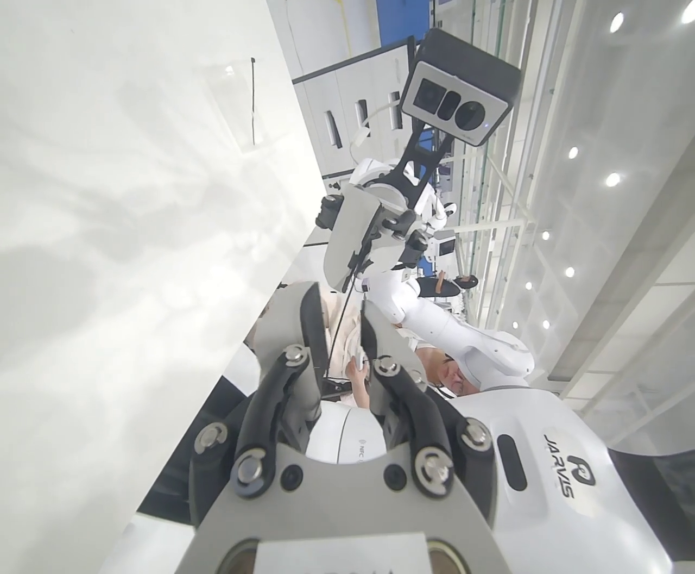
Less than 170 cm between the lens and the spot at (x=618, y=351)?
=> No.
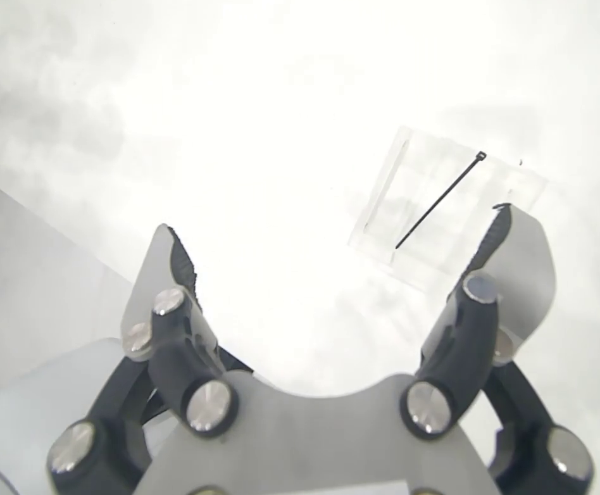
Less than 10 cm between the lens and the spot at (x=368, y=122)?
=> No.
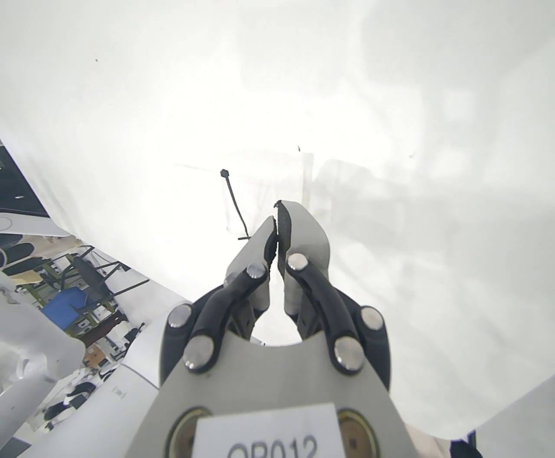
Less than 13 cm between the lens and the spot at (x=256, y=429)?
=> Yes.
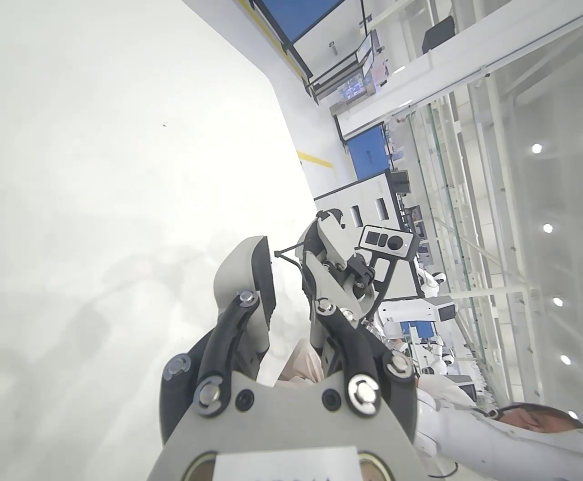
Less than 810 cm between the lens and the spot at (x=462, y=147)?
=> Yes.
